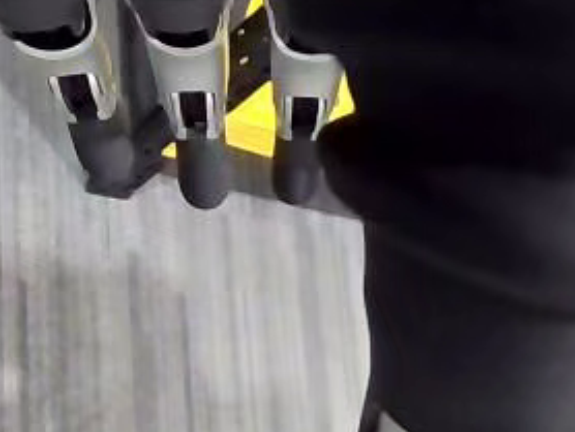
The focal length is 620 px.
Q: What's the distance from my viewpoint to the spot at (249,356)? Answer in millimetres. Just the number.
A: 717
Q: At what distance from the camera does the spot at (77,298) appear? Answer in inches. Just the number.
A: 24.6
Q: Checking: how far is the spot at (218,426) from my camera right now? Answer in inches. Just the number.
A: 26.3
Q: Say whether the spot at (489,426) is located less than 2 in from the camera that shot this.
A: no
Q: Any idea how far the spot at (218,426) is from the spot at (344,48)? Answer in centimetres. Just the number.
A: 65.8
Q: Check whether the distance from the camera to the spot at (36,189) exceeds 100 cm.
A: no
